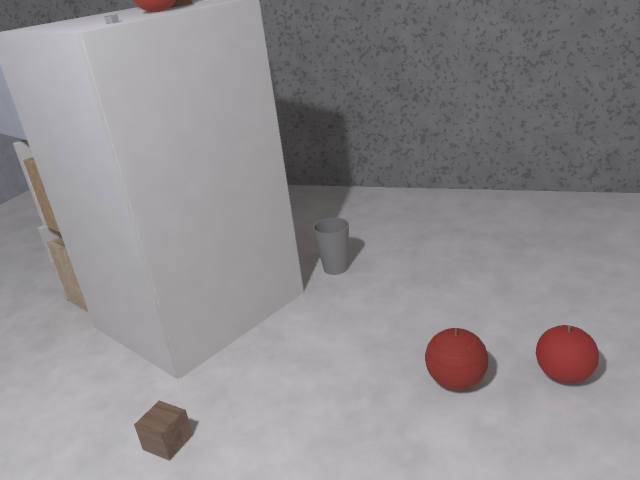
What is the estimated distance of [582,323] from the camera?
879 mm

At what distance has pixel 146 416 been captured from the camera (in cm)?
74.1

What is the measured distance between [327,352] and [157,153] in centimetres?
38.7

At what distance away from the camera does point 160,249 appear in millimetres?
794

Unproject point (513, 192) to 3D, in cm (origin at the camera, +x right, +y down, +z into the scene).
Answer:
(44.6, -10.9, 133.1)

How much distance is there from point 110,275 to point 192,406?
0.236m

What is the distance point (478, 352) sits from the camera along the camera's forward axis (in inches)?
29.54

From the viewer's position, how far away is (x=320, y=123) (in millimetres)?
1427

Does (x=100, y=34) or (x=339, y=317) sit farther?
(x=339, y=317)

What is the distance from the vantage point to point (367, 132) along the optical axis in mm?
1396

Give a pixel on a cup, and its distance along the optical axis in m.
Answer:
(333, 244), 1.056 m

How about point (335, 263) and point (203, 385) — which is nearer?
point (203, 385)

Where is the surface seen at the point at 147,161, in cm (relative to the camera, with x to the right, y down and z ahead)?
(-22.4, -10.2, 74.9)

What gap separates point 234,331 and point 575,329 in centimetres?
50.8

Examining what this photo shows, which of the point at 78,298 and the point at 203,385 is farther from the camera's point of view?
the point at 78,298

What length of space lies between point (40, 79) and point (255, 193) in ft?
1.094

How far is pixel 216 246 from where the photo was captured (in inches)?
34.22

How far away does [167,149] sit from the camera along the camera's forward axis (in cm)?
76.7
